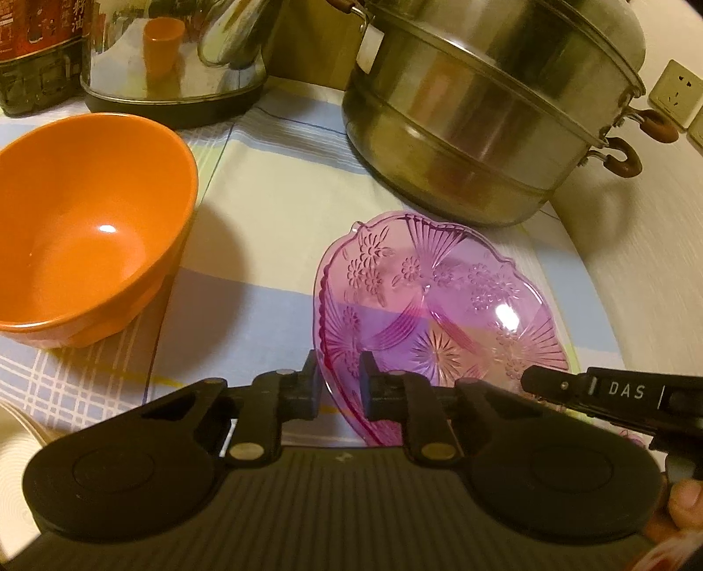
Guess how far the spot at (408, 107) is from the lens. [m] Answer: 0.231 m.
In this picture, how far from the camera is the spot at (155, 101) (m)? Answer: 0.229 m.
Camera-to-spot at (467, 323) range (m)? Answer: 0.225 m.
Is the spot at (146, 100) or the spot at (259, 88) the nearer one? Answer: The spot at (146, 100).
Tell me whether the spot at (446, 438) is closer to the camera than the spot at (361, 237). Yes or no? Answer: Yes.
